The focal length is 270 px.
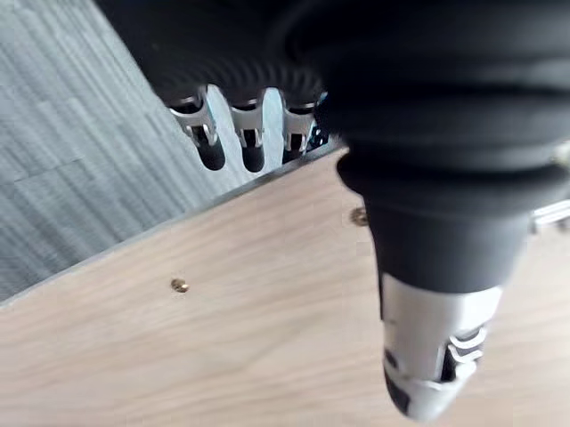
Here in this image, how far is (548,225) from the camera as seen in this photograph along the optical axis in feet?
0.37

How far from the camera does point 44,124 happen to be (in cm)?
71.9

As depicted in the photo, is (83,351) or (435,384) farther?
(83,351)

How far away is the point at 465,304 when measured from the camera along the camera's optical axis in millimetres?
59

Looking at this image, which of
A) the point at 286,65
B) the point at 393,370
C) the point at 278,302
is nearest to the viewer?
the point at 286,65

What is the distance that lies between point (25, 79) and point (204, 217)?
3.126ft

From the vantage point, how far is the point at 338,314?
0.15 metres

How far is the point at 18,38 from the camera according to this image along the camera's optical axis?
735 millimetres

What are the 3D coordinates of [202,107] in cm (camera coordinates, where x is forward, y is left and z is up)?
(11.7, 3.9, 5.0)

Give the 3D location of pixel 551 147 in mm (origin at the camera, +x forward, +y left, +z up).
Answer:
(44, -43, 12)

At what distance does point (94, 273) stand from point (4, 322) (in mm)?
119

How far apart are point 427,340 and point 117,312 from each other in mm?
199

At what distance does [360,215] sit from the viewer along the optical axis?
5.14 inches

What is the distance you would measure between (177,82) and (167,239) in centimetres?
10.6

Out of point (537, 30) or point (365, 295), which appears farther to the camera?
point (365, 295)

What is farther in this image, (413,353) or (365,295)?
(365,295)

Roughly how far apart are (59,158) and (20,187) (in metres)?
0.14

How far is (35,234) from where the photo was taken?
23.93 inches

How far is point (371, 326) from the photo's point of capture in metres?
0.15

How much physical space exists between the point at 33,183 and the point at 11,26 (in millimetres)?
490

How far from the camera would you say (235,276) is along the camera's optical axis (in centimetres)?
15.8

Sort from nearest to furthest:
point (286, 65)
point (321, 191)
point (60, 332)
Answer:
point (286, 65), point (321, 191), point (60, 332)

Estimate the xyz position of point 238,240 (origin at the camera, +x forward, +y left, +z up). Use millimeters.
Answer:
(150, 30, -11)
